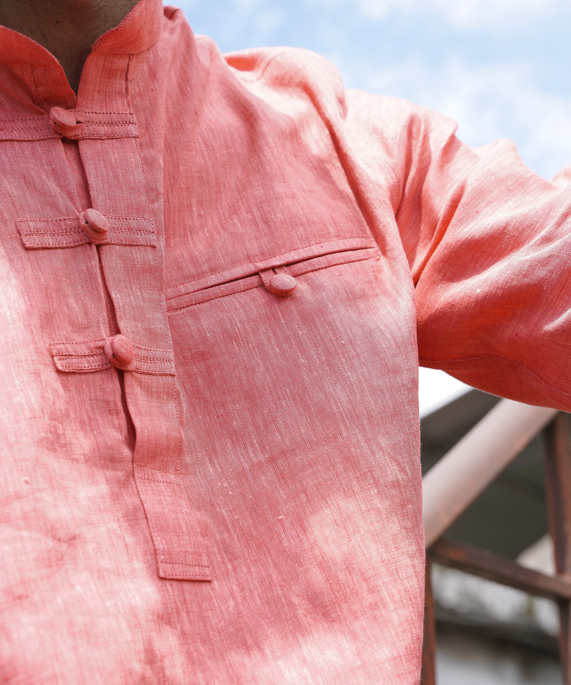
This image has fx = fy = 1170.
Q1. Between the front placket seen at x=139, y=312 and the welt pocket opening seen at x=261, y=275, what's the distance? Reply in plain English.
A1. Going straight from the front placket seen at x=139, y=312 to the welt pocket opening seen at x=261, y=275 covers 0.083m.

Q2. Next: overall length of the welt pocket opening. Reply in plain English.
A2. The length of the welt pocket opening is about 0.129m.

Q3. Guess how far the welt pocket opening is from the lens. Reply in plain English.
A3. The welt pocket opening lies at roughly 0.699m from the camera.

